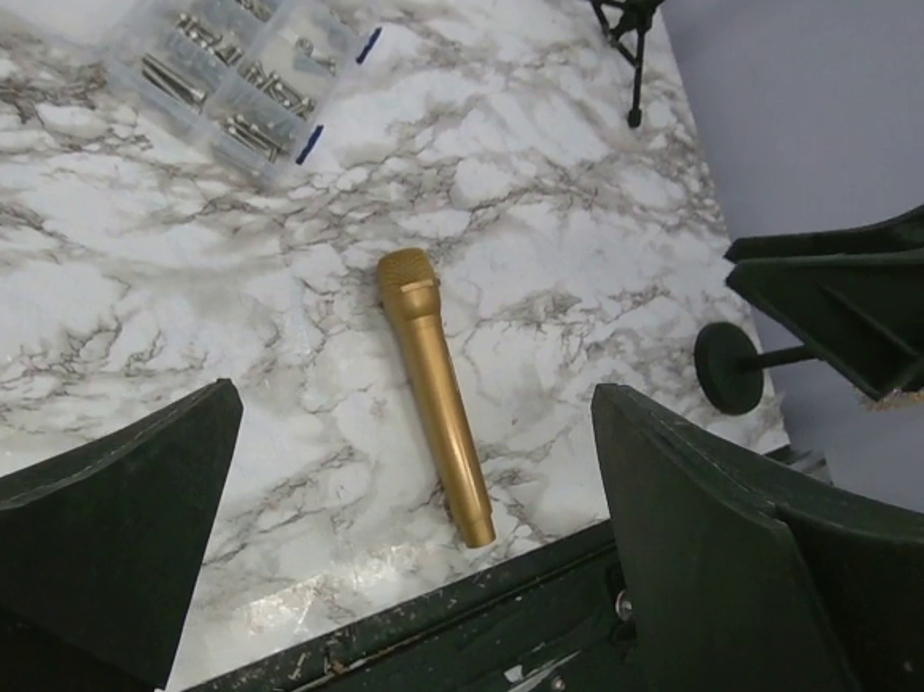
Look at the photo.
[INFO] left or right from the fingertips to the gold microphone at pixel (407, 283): Left
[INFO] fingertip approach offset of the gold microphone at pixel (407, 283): 9.4 inches
